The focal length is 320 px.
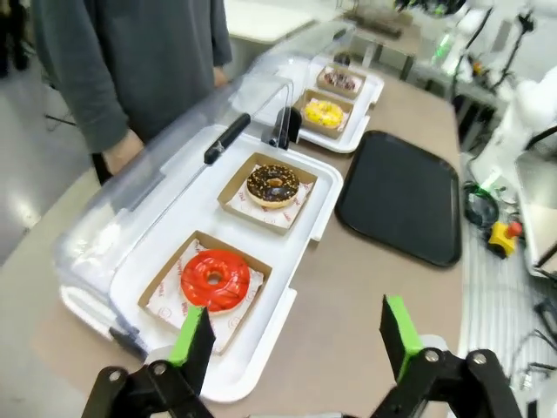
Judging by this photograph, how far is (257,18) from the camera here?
1.185 metres

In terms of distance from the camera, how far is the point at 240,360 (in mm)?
375

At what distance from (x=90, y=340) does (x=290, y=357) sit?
0.280 meters

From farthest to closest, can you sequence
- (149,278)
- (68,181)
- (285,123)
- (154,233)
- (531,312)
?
1. (68,181)
2. (531,312)
3. (285,123)
4. (154,233)
5. (149,278)

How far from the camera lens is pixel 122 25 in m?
0.437

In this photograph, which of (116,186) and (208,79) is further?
(208,79)

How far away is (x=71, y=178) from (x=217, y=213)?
5.101 ft

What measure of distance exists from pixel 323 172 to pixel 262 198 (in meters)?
0.148

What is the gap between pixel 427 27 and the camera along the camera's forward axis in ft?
6.333

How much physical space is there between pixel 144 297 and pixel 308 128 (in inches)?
19.92

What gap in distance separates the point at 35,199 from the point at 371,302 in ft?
6.103

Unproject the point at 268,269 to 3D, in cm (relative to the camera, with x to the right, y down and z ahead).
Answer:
(-1.4, 7.9, 44.2)

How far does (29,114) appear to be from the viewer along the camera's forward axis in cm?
193.9

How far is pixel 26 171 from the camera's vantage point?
1.567 meters

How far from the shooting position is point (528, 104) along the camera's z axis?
2.064 feet

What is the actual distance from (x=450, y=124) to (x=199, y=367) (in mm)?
1008

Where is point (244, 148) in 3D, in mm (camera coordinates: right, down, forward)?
(-67, -132, 627)

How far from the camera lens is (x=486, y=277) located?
0.695 m

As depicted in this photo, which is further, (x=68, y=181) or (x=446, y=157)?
(x=68, y=181)

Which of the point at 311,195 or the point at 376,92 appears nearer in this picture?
the point at 311,195

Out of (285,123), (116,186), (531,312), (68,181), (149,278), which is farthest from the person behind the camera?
(68,181)

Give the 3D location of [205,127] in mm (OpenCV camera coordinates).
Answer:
(-99, -118, 415)

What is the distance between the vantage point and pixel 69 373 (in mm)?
325
